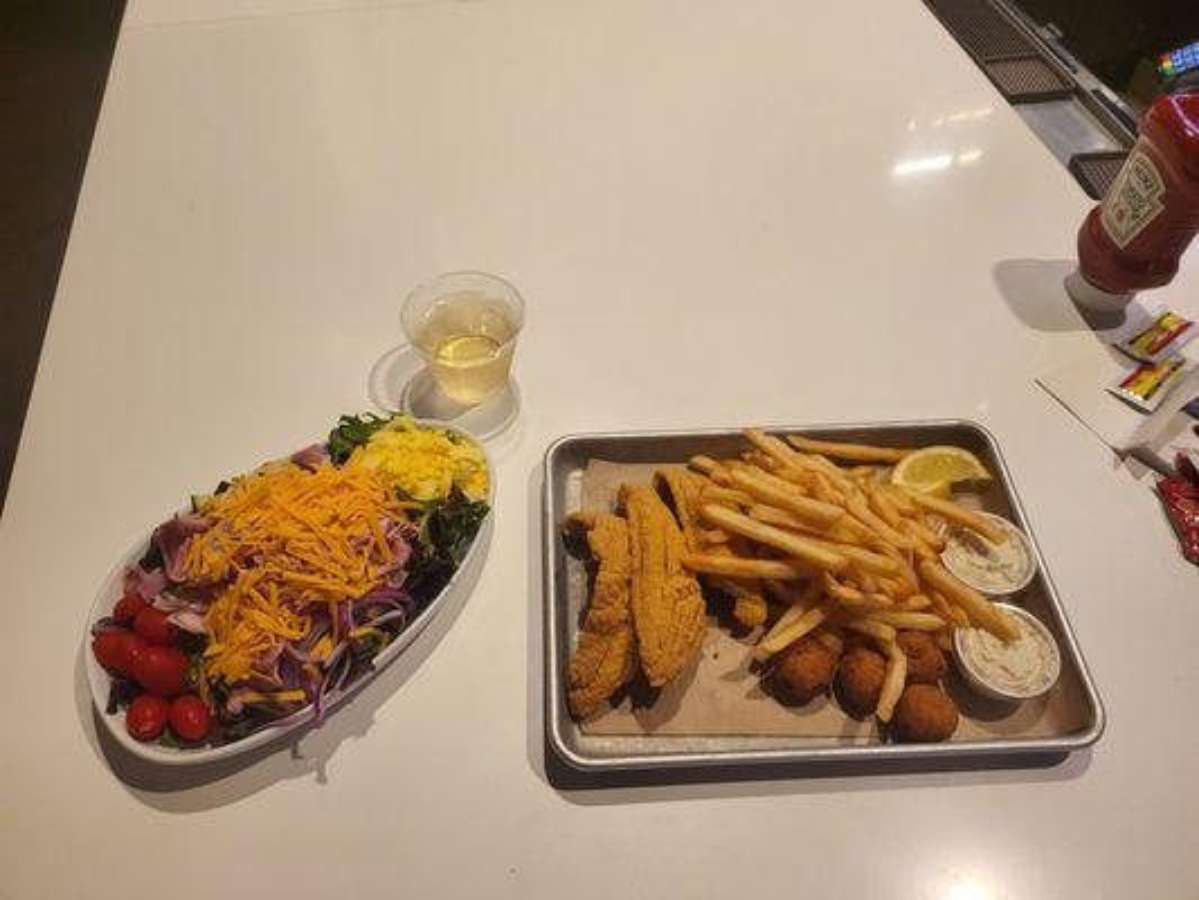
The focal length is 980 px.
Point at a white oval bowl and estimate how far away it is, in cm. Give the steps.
Pixel: (295, 718)
Endpoints: (102, 718), (484, 543)
Size in the image = sqrt((484 - 102)^2 + (718 - 543)^2) = 420 px
Actual size: about 24.7 cm
Depth = focal length * actual size / size in the image = 980 * 24.7 / 420 = 57.6 cm
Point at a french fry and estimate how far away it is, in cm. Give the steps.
Pixel: (833, 545)
Endpoints: (750, 507), (898, 570)
Size in the image = sqrt((898 - 750)^2 + (570 - 507)^2) = 161 px
Actual size: about 9.9 cm
Depth = focal length * actual size / size in the image = 980 * 9.9 / 161 = 60.3 cm
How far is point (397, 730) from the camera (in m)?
0.617
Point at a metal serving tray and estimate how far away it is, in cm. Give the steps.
Pixel: (781, 748)
Endpoints: (547, 590), (1083, 662)
Size in the image = sqrt((1083 - 547)^2 + (662 - 590)^2) = 541 px
Actual size: about 33.0 cm
Depth = focal length * actual size / size in the image = 980 * 33.0 / 541 = 59.8 cm
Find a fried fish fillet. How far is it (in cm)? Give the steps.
Pixel: (603, 622)
Endpoints: (590, 714), (617, 516)
Size in the image = sqrt((617 - 590)^2 + (714 - 516)^2) = 200 px
Actual size: about 12.4 cm
Depth = focal length * actual size / size in the image = 980 * 12.4 / 200 = 60.8 cm
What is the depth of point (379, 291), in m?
0.861
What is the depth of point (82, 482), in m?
0.726
